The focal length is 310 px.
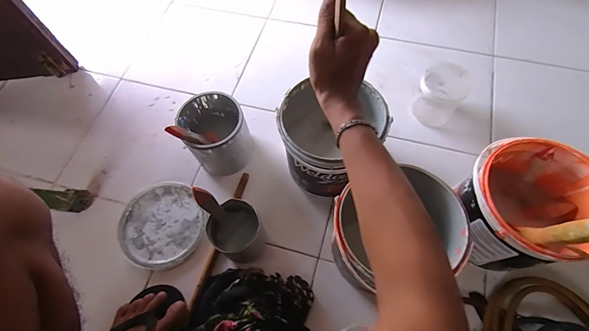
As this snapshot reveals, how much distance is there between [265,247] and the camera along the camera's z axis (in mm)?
600

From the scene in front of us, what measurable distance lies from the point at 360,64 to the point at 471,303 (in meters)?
0.468

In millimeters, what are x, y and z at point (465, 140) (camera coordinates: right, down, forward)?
(380, -55, 691)

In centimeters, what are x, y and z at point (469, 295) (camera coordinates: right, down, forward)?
(31.0, 22.9, 54.9)

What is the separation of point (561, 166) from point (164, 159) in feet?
2.416

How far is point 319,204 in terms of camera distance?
635 millimetres

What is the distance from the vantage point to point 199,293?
0.567 m

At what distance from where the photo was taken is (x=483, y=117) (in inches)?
27.43

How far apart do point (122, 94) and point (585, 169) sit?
93.3 cm

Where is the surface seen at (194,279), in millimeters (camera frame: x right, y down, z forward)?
(-189, 215, 586)

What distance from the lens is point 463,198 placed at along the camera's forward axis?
0.509 m

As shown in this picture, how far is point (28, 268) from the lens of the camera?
0.264m

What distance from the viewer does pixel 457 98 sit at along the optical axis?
61.9cm

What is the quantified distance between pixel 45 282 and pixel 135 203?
379 mm

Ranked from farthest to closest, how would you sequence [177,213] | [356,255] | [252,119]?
[252,119]
[177,213]
[356,255]

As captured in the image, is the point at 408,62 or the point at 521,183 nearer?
the point at 521,183

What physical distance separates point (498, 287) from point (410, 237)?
0.427 meters

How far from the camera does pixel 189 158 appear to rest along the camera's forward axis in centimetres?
69.4

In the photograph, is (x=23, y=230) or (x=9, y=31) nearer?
(x=23, y=230)

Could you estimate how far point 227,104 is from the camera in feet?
2.171

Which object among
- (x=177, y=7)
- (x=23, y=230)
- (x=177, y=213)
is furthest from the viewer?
(x=177, y=7)

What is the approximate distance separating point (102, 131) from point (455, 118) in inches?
31.74

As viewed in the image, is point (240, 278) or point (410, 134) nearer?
point (240, 278)
